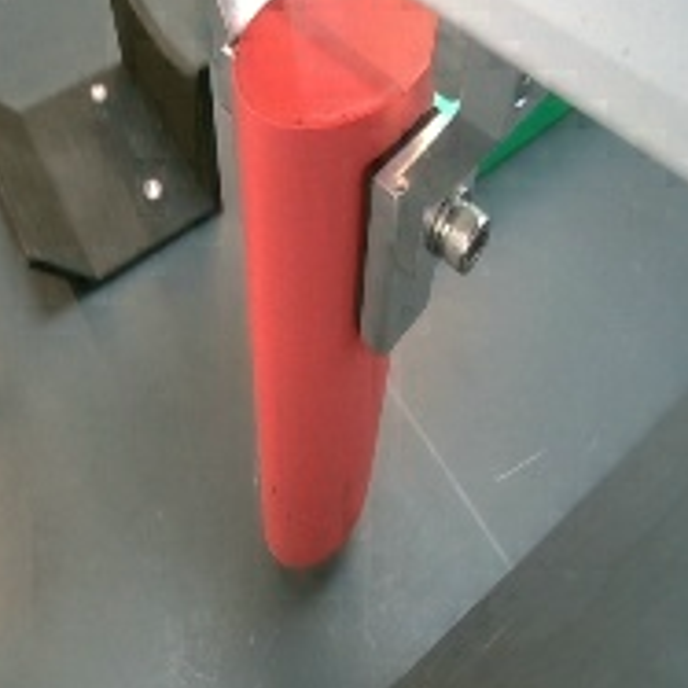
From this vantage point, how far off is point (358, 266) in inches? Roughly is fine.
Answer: roughly 5 inches
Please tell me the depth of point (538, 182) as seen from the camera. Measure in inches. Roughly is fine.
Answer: roughly 14 inches
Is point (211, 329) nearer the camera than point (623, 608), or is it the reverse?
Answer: point (623, 608)
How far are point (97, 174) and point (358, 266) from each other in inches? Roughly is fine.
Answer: roughly 10 inches
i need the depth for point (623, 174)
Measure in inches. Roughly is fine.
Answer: roughly 14 inches
